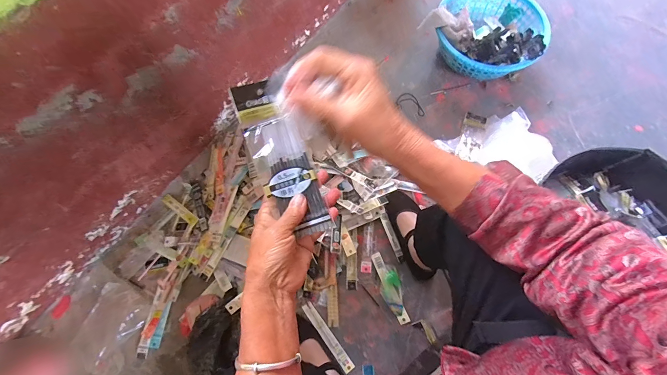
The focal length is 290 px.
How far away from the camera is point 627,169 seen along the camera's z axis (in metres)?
0.71

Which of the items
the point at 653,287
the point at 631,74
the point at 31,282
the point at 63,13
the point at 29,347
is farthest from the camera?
the point at 631,74

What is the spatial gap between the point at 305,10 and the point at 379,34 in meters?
0.32

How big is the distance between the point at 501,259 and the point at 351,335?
20.34 inches

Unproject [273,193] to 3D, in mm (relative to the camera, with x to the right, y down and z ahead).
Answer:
(-66, 7, 325)

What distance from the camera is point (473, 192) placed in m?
0.27

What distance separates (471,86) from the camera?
3.081 ft

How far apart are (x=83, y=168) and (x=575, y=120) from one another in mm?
1324

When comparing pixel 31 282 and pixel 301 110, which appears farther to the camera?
pixel 31 282

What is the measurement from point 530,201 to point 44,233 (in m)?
0.88

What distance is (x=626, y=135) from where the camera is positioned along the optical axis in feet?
2.89

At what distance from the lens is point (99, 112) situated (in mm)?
585

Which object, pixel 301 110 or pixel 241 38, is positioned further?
pixel 241 38

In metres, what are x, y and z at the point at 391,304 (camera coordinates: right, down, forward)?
(0.141, 0.284, 0.715)

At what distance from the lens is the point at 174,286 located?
748mm

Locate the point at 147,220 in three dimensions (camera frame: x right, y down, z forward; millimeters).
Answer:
(-528, 94, 836)

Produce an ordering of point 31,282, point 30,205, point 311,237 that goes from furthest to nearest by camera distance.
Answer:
point 31,282 → point 30,205 → point 311,237

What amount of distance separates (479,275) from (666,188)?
26.26 inches

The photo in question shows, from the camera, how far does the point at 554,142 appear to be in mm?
861

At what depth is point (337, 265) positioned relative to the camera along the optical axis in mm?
750

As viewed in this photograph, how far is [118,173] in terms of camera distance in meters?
0.71

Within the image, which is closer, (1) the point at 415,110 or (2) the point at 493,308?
(2) the point at 493,308

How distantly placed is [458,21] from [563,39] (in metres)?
0.43
